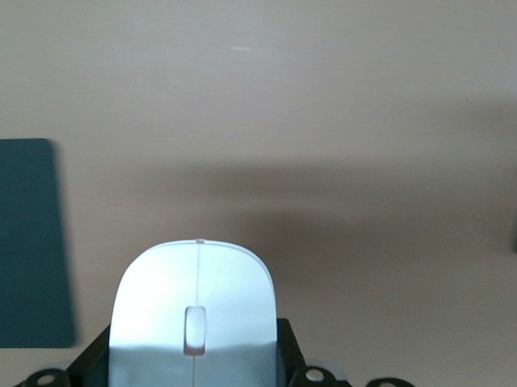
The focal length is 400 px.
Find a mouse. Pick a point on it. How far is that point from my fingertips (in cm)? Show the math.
Where the fingertips would meet: pixel (197, 337), depth ≈ 16.4 cm
Mouse: pixel (193, 336), depth ≈ 13.4 cm
Ahead = object depth − fingertip depth = 13.4 − 16.4 = -3.0 cm
Right of the fingertips ≈ 0.0 cm
Down from the fingertips ≈ -1.2 cm
Straight-line distance = √(ahead² + right² + down²) = √((-3.0)² + 0.0² + (-1.2)²) = 3.2 cm
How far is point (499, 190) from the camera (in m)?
0.344
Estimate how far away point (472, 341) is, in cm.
37.7
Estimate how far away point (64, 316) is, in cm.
38.4
